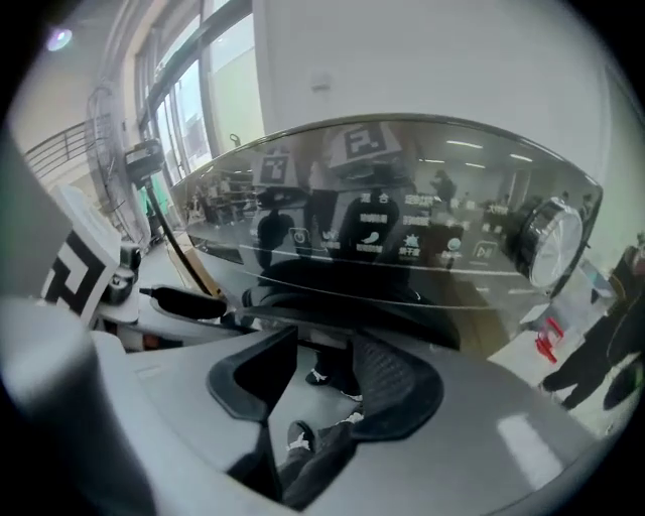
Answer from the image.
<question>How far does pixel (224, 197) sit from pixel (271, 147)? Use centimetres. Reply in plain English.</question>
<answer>A string stretched from pixel (271, 147) to pixel (224, 197) would measure 7.8 cm.</answer>
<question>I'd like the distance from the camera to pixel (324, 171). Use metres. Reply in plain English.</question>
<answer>Pixel (324, 171) appears at a camera distance of 0.086 m.</answer>
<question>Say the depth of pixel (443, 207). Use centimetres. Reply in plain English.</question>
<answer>The z-distance from the camera to pixel (443, 207) is 7.2 cm.</answer>
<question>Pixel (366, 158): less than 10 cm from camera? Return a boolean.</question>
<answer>True</answer>
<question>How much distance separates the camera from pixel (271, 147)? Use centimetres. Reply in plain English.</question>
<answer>The distance from the camera to pixel (271, 147) is 8.8 cm.</answer>
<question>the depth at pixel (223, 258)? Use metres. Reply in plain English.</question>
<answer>From where the picture was taken, pixel (223, 258) is about 0.205 m away.</answer>
